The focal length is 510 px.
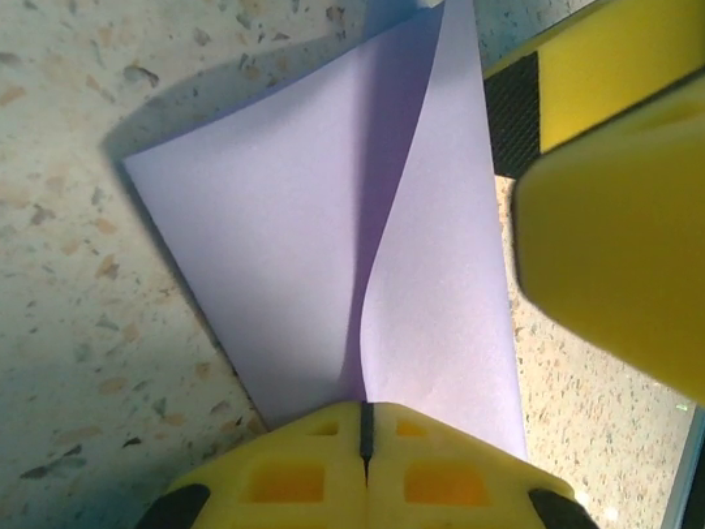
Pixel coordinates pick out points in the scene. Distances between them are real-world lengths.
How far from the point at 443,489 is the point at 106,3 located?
79 mm

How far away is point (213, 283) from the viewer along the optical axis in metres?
0.07

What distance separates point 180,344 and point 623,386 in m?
0.20

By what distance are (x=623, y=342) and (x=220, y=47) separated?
6.7 centimetres

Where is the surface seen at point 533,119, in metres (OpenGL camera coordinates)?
(0.039, 0.032, -0.108)

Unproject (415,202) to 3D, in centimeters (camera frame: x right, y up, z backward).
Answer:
(1.2, 1.2, -9.5)

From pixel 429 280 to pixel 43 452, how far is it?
6.7 centimetres

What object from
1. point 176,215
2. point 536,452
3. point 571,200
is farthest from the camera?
point 536,452

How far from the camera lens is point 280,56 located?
0.08 metres

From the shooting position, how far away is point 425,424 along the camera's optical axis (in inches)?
3.18

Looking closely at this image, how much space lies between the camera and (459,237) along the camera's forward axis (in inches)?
3.98

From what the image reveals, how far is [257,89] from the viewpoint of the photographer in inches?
3.17

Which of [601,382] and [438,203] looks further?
[601,382]

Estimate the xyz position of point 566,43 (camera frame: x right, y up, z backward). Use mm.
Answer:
(44, 46, -102)

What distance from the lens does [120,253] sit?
68 mm

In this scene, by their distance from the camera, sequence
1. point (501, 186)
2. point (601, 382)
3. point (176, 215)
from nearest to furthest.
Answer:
point (176, 215), point (501, 186), point (601, 382)

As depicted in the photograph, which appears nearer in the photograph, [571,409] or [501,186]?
[501,186]

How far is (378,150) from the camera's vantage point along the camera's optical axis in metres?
0.09

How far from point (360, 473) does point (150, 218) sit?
0.04 meters

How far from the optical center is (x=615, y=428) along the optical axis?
0.21 meters

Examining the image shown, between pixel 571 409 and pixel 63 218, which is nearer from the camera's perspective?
pixel 63 218

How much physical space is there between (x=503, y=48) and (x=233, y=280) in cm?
10.0

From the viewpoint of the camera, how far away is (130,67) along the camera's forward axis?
0.07m
